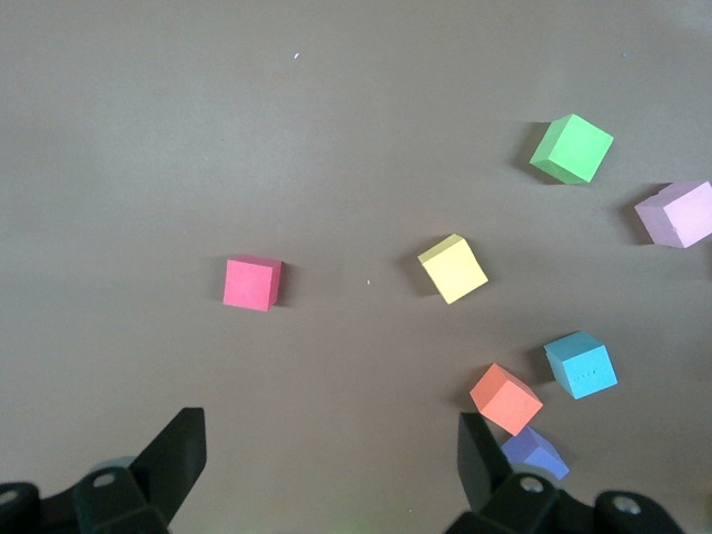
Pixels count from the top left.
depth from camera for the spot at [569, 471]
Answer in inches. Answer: Roughly 25.8 in from the viewpoint.
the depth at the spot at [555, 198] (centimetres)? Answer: The camera is 58.5 cm from the spot at [555, 198].
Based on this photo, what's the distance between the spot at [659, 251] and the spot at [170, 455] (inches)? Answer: 26.5 in
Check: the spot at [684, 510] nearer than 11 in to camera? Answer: no
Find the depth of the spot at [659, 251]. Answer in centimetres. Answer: 59.5 cm or so.
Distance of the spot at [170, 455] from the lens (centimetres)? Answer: I'd estimate 12.3 cm.
